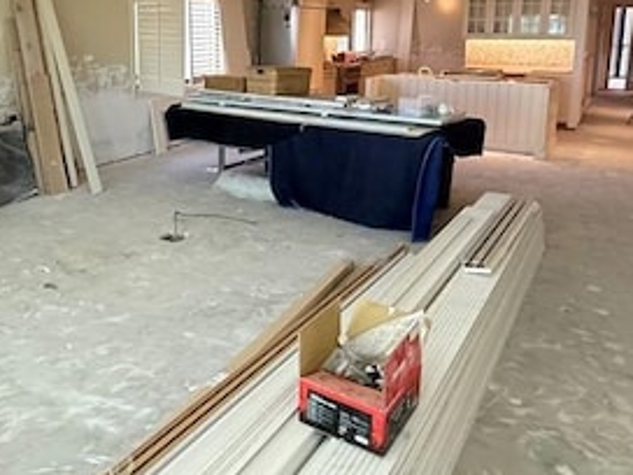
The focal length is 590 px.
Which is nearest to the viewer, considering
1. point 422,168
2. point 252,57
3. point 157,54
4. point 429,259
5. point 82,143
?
point 429,259

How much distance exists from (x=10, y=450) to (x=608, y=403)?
7.71ft

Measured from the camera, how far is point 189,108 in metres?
5.42

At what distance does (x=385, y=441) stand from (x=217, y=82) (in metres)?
4.88

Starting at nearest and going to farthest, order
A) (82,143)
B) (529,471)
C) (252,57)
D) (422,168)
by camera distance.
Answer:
(529,471) → (422,168) → (82,143) → (252,57)

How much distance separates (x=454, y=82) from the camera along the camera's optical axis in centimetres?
739

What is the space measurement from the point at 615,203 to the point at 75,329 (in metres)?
4.60

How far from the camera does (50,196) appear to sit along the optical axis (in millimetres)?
5111

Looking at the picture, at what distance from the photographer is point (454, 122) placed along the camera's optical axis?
183 inches

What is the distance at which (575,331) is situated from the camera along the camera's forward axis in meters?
3.30

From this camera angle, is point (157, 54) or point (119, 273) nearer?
point (119, 273)

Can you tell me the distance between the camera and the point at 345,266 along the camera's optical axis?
3.33 metres

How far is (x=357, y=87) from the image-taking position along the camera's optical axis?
9.62 meters

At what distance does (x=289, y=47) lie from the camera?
841 centimetres

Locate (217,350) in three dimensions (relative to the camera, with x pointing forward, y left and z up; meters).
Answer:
(2.91, 0.49, -0.50)

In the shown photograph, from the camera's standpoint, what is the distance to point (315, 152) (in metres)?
4.80

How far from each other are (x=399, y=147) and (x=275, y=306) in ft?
5.60

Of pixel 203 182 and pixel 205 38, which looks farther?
pixel 205 38

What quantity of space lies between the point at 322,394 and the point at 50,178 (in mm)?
4444

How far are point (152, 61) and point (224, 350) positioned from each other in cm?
459

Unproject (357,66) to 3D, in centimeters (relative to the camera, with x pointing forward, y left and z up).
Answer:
(938, -62, 284)

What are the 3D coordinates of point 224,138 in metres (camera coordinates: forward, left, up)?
(5.31, 0.87, 0.94)

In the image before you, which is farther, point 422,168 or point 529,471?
point 422,168
